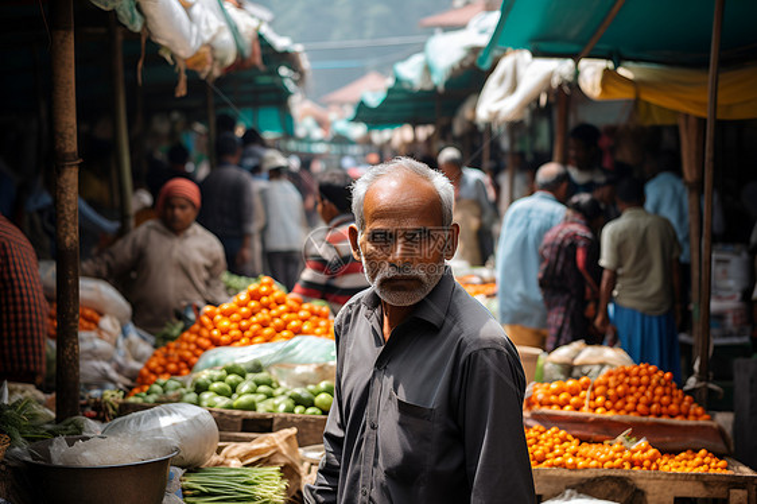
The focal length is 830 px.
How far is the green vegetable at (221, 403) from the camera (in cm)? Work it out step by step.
Edges: (211, 402), (233, 403)
True size: about 11.1 cm
Size in the image = sqrt((233 - 211)^2 + (403 - 402)^2) = 22 px
Depth = focal length * true size / size in the image = 830 * 11.1 / 22 = 418.8 cm
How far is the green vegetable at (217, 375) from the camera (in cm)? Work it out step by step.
Edges: (207, 375), (227, 375)
True size: about 11.2 cm
Size in the image = 227 - 207 = 20 px
Depth = focal length * true size / size in the image = 830 * 11.2 / 20 = 464.8 cm
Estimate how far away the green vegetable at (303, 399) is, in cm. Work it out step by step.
Edges: (288, 396), (314, 396)
True size: about 13.6 cm
Size in the image = 314 - 288 = 26 px
Depth = focal length * true size / size in the image = 830 * 13.6 / 26 = 434.2 cm
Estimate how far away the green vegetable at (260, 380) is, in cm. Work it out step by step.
Edges: (250, 378), (272, 379)
True size: about 12.4 cm
Size in the image = sqrt((272 - 250)^2 + (379 - 378)^2) = 22 px
Depth = focal length * true size / size in the image = 830 * 12.4 / 22 = 467.8 cm
